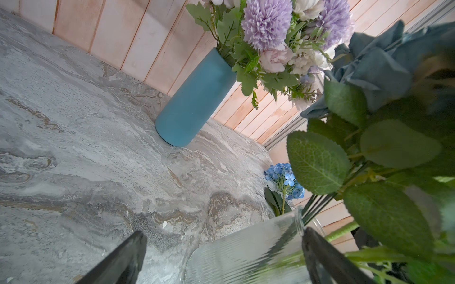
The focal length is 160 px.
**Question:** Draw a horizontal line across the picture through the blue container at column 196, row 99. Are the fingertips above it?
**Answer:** No.

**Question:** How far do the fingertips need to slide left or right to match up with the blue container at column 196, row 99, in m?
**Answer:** Left by 0.05 metres.

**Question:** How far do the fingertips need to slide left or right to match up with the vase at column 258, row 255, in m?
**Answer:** Right by 0.04 metres.

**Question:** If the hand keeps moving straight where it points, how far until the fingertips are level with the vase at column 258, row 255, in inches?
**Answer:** 2 inches.

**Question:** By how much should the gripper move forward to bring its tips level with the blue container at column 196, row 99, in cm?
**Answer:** 27 centimetres.

